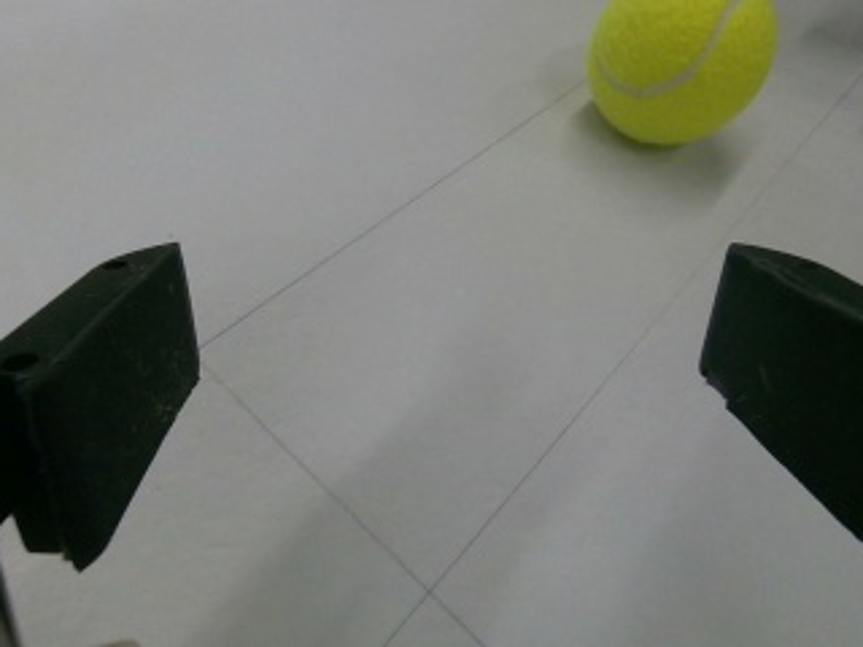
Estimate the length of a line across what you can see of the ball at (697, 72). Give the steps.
True size ≈ 6.2 cm
Edges: (589, 72), (769, 72)
Size in pixels = 769 − 589 = 180 px
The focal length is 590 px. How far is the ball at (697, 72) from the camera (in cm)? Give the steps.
Distance from the camera = focal length × true size ÷ size in pixels = 590 × 6.2 ÷ 180 = 20.3 cm
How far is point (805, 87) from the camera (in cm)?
28.3
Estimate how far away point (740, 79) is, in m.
0.201
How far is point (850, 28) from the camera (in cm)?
32.6
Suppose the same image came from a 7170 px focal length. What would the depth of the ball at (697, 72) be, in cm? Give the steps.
Distance from the camera = focal length × true size ÷ size in pixels = 7170 × 6.2 ÷ 180 = 247.0 cm
